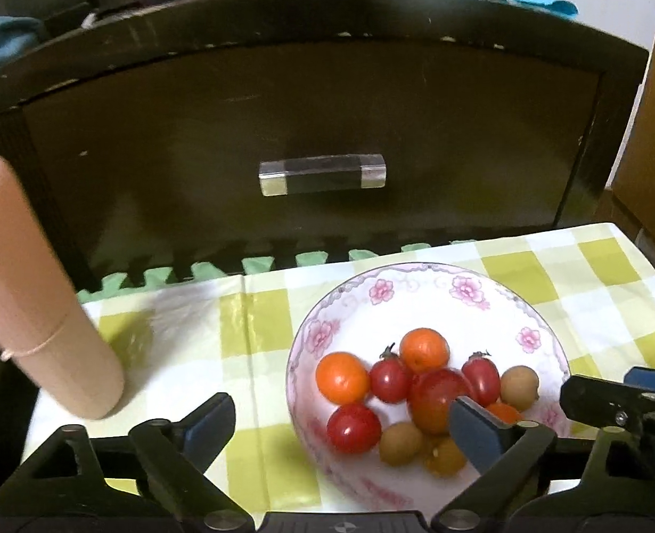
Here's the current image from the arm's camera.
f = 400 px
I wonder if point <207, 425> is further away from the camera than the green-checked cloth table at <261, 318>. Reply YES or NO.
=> NO
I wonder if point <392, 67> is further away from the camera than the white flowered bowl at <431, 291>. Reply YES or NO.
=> NO
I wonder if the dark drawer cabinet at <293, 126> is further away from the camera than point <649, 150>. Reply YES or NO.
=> NO
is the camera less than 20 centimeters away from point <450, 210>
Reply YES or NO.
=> NO
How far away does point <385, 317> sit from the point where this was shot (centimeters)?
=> about 27.9 centimeters
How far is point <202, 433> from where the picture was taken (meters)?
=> about 0.109 meters
